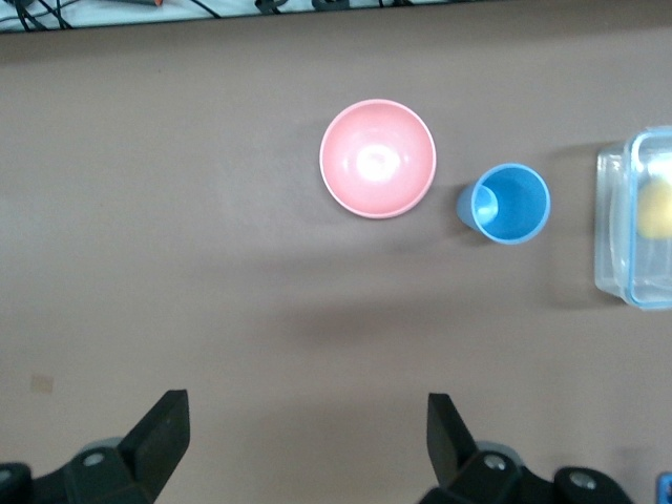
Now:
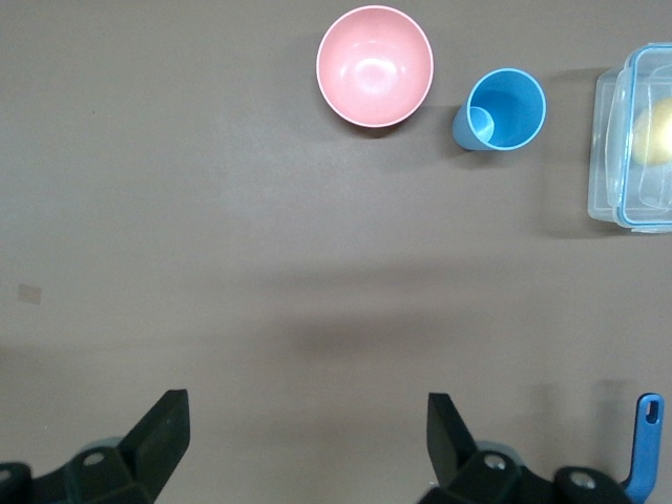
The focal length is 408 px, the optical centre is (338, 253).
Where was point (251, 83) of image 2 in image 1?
[255, 171]
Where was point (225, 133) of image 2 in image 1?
[231, 221]
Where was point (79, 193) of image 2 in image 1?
[89, 284]
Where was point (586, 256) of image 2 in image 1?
[595, 326]
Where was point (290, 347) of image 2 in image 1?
[303, 427]
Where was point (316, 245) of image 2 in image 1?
[325, 326]
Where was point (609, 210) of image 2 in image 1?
[617, 286]
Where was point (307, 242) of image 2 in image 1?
[316, 323]
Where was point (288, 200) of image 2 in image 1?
[295, 283]
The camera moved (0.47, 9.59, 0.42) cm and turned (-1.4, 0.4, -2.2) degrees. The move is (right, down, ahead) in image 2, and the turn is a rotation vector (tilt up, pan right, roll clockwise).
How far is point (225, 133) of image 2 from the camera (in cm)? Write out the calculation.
Same point in image 1: (231, 221)
Lens distortion: small
Without the rotation = (231, 221) rotated by (1.4, -0.4, 2.2) degrees = (229, 207)
Parallax in y = 207 − 133 = 74 px
Pixels from centre = 207 − 253 = -46 px
Depth = (focal length × move down − pixels from centre × move ahead) / parallax = (408 × 9.59 − (-46) × 0.42) / 74 = (3912.72 − (-19.32)) / 74 = 3932.04 / 74 = 53.1 cm
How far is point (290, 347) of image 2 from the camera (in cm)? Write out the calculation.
Same point in image 1: (303, 427)
Lens distortion: small
Without the rotation = (303, 427) rotated by (1.4, -0.4, 2.2) degrees = (294, 414)
Parallax in y = 414 − 347 = 67 px
Pixels from centre = 414 − 253 = 161 px
Depth = (focal length × move down − pixels from centre × move ahead) / parallax = (408 × 9.59 − 161 × 0.42) / 67 = (3912.72 − 67.62) / 67 = 3845.1 / 67 = 57.4 cm
